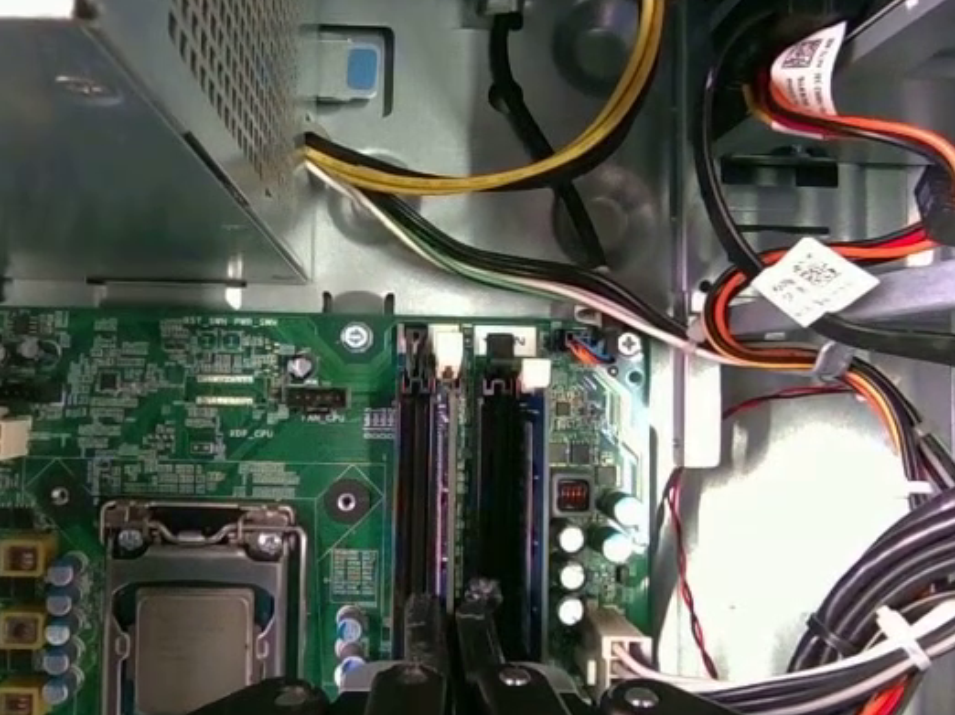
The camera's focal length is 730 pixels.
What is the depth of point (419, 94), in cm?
20.8
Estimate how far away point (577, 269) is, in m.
0.193
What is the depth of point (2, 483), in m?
0.189
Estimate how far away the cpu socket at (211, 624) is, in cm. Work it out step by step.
True size ~ 5.1 cm
Edge pixels: (105, 624), (306, 624)
Size in pixels = 306 - 105 = 201 px
Depth = focal length * true size / size in pixels = 730 * 5.1 / 201 = 18.5 cm
